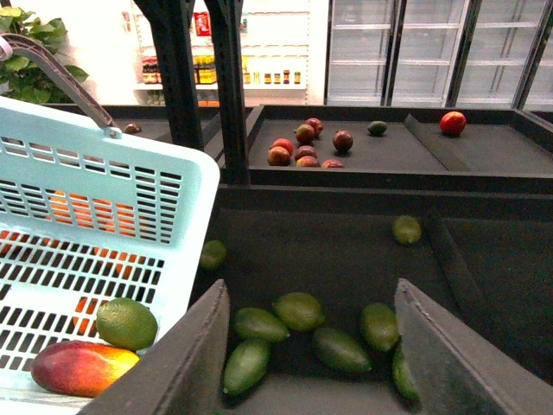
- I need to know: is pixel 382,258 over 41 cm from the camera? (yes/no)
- yes
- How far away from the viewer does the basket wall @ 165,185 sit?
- ~44.4 cm
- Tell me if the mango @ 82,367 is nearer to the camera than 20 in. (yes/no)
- yes
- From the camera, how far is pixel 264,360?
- ~52.4 cm
